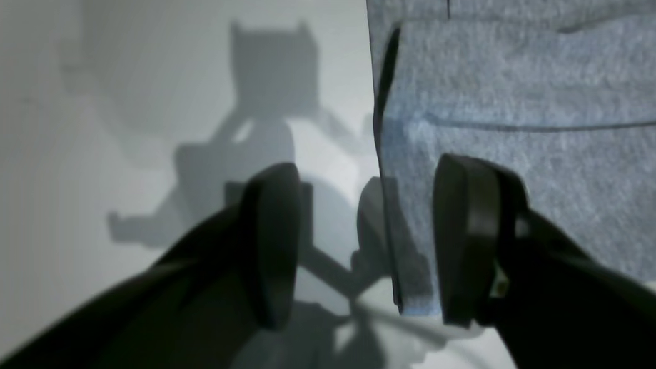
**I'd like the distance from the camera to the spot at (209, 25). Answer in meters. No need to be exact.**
0.21m

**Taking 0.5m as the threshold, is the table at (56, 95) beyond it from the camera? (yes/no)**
No

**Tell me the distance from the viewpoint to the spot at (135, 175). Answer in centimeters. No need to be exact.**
21cm

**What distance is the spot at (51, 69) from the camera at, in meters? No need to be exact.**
0.22m

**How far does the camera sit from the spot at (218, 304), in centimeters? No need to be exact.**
8cm

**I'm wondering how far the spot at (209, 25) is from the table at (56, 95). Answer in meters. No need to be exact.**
0.09m

